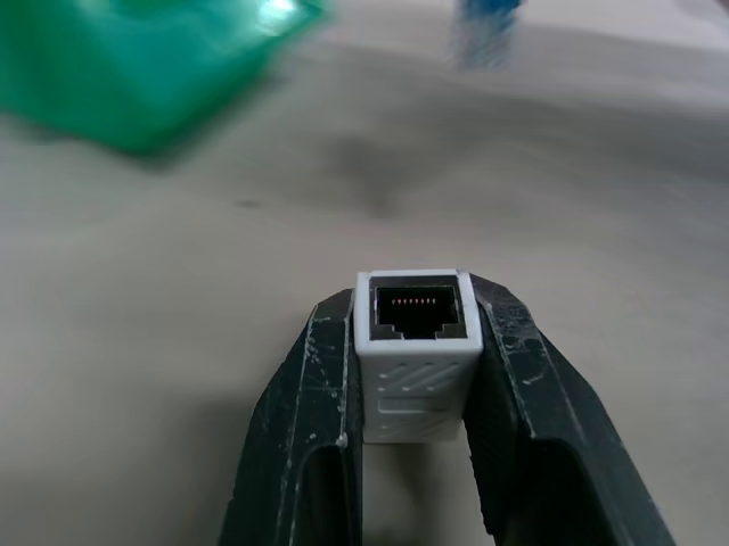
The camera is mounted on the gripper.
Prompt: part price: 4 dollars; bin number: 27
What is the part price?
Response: 4 dollars

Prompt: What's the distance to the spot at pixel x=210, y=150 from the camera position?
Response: ~0.162 metres

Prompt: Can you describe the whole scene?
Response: Two dark, scratched gripper jaws hold a small white block with a network-style socket facing up. Behind it is a blurry grey surface, with something shiny and green at the upper left and a blurry blue and clear object near the top.

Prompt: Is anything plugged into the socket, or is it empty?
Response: It's empty.

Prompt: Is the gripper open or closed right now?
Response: It is closed on an object, with its jaws held apart by it.

